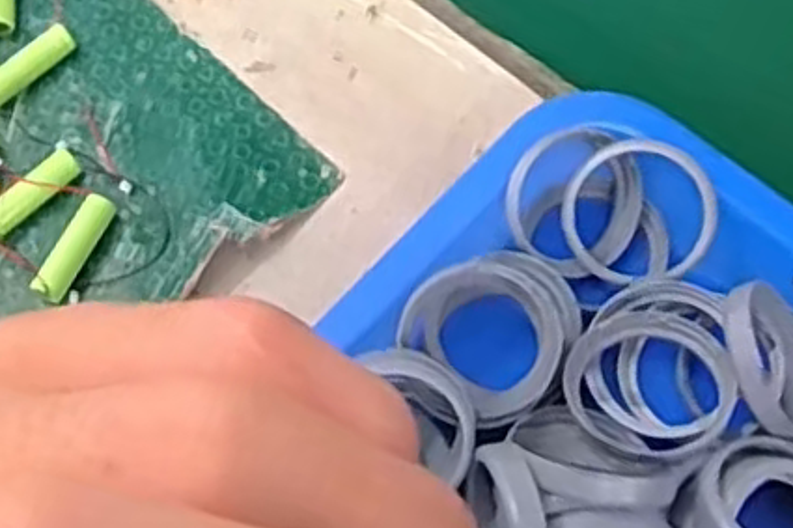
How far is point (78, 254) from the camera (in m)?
0.46
